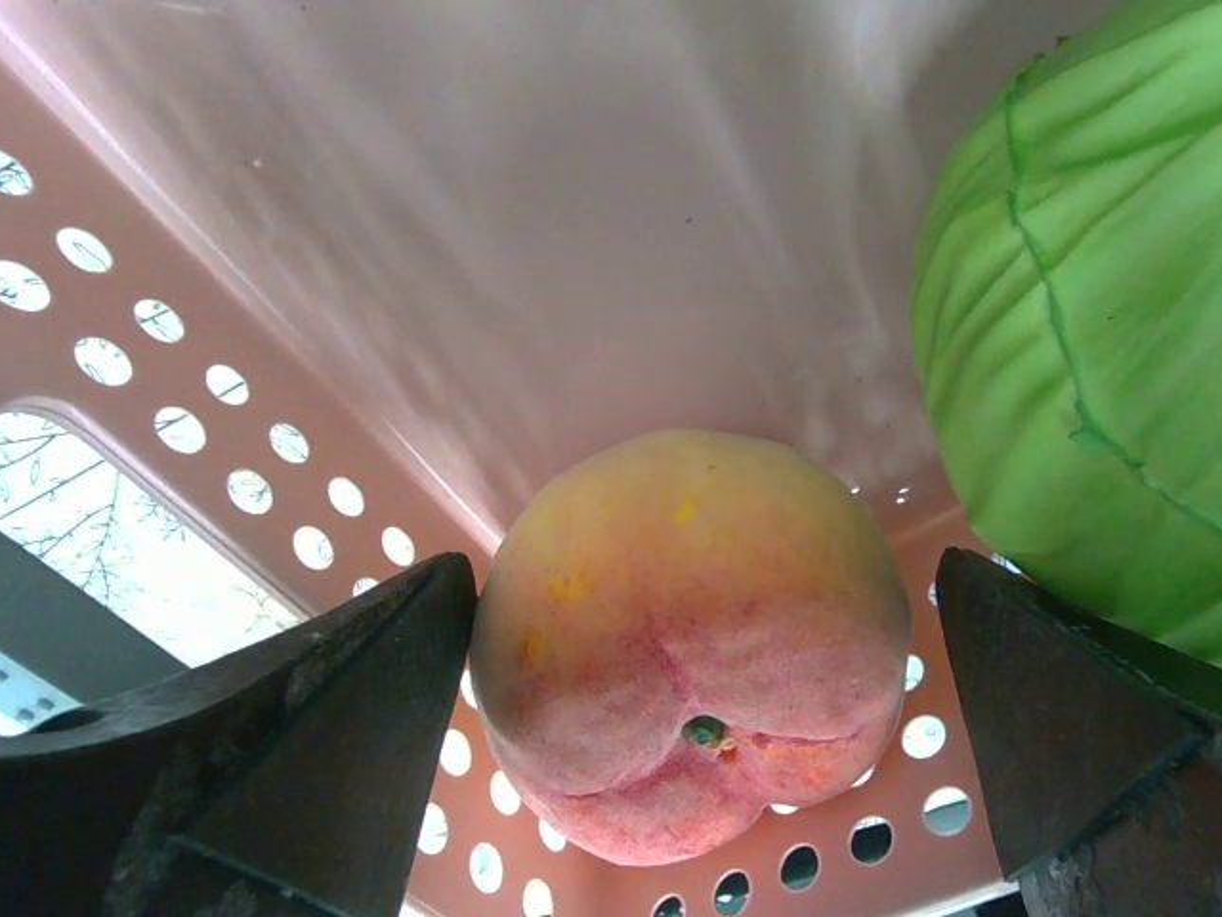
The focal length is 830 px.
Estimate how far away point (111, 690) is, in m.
0.111
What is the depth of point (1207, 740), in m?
0.069
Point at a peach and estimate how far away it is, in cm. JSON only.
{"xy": [697, 629], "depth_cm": 12.3}
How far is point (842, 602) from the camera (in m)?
0.127
